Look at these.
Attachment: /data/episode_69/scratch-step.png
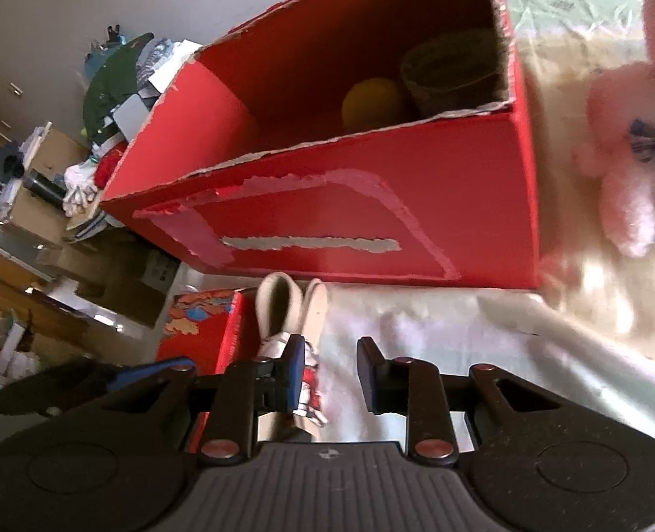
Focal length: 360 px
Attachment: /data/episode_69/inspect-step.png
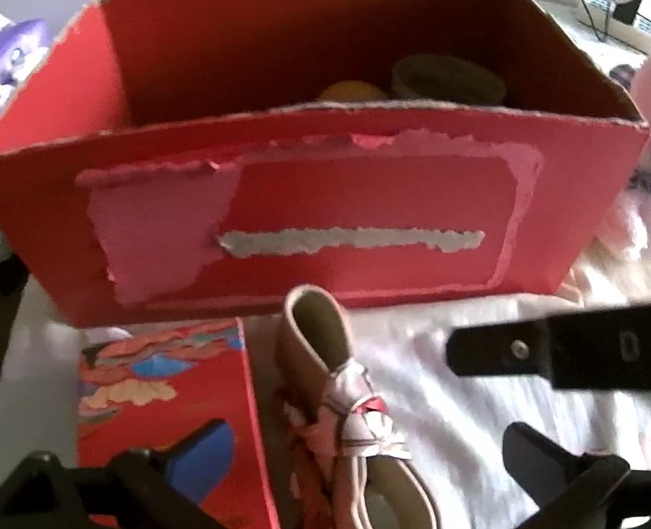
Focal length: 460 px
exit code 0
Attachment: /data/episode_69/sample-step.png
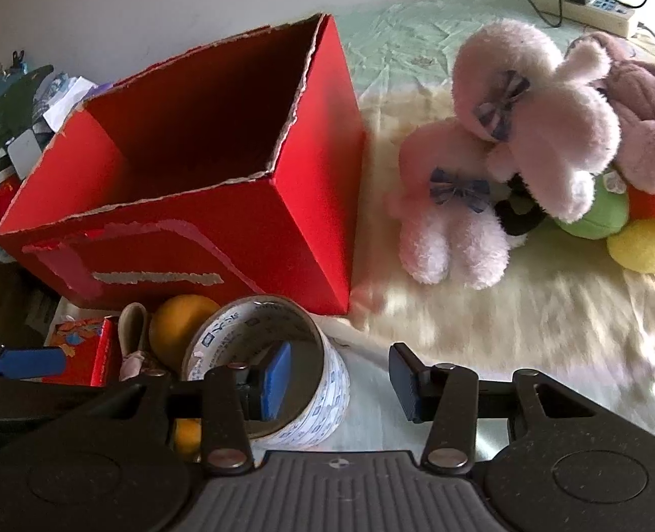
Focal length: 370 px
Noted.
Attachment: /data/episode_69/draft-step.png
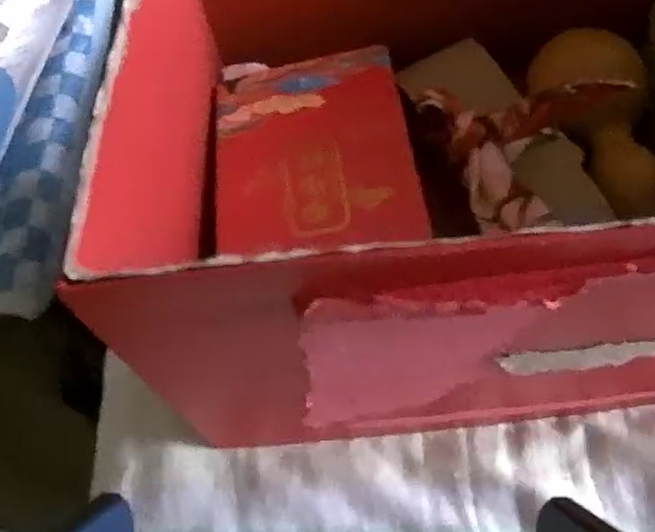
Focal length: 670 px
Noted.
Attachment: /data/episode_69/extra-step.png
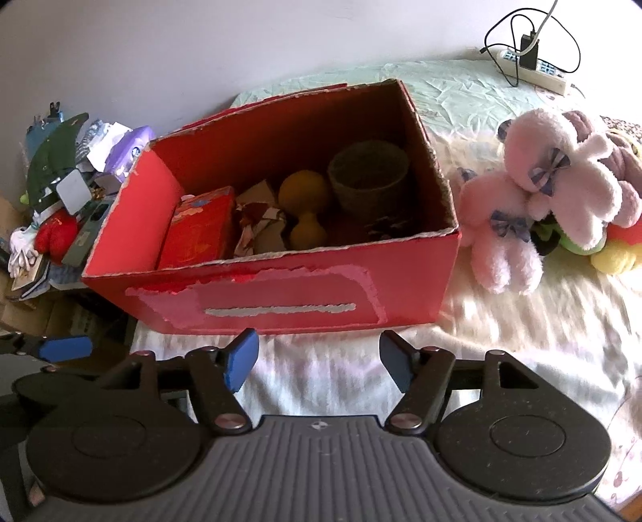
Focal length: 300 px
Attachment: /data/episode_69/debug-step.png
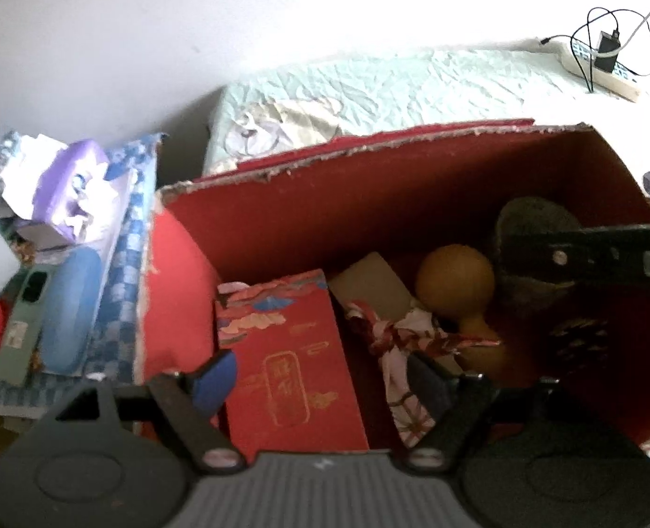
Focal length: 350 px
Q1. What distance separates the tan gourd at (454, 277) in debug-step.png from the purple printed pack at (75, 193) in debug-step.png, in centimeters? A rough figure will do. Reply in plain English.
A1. About 46 cm apart.

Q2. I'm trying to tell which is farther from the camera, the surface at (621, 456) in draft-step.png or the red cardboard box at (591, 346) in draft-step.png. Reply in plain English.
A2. Looks like the surface at (621, 456) in draft-step.png.

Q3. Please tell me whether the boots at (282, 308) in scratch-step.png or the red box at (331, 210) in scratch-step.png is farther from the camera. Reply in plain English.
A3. The boots is the farther one.

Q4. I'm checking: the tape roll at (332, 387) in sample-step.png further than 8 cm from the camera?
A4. Yes

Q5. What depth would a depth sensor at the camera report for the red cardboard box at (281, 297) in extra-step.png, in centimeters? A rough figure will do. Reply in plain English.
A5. 20 cm or so.

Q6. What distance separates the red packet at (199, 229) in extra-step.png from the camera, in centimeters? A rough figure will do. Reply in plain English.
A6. Around 31 cm.

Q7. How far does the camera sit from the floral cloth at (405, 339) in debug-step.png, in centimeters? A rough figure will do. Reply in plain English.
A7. About 21 cm from the camera.

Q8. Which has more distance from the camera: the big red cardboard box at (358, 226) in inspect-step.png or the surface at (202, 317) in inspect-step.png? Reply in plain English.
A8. The surface at (202, 317) in inspect-step.png.

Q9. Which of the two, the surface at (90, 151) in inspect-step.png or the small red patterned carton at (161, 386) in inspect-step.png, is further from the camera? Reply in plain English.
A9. It's the small red patterned carton at (161, 386) in inspect-step.png.

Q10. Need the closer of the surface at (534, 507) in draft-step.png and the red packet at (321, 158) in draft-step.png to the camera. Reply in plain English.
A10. It's the surface at (534, 507) in draft-step.png.

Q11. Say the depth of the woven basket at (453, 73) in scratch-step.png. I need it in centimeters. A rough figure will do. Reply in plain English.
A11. It's 25 cm away.

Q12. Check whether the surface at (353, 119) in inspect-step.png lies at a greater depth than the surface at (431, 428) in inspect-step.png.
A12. No

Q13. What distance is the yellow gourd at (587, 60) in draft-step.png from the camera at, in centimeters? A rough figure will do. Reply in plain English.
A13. It's about 27 cm away.

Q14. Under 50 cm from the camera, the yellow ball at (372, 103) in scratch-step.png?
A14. Yes

